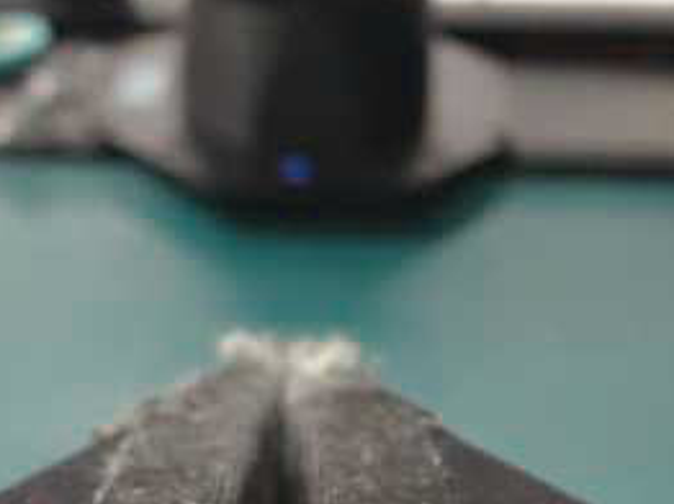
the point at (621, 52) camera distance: 980 millimetres
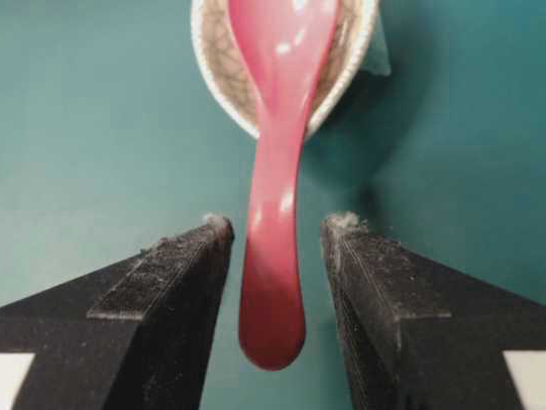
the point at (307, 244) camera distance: 206 millimetres
